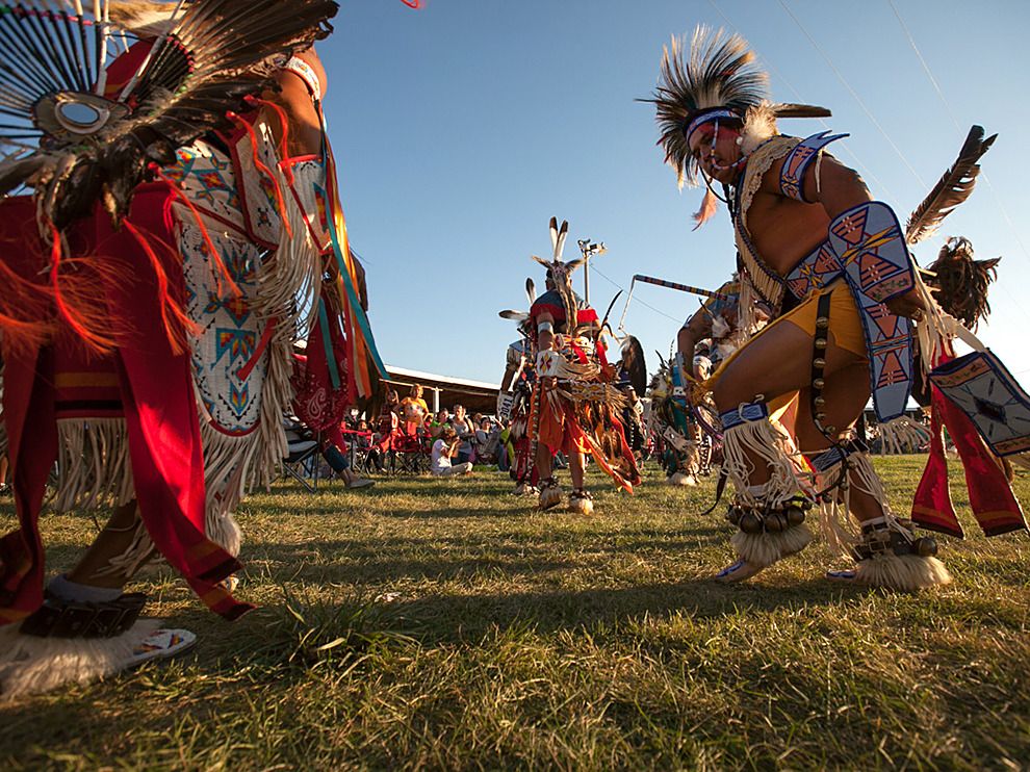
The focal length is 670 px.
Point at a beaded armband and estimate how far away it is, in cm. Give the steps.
Pixel: (802, 163)
Edge pixels: (783, 195), (823, 131)
Size in pixels = sqrt((823 - 783)**2 + (195 - 131)**2) = 75 px
True size ~ 20.0 cm
Distance from the camera = focal length * true size / size in pixels = 670 * 20.0 / 75 = 178.7 cm
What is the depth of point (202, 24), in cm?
128.8
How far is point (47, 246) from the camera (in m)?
1.19
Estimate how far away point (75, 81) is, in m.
1.21
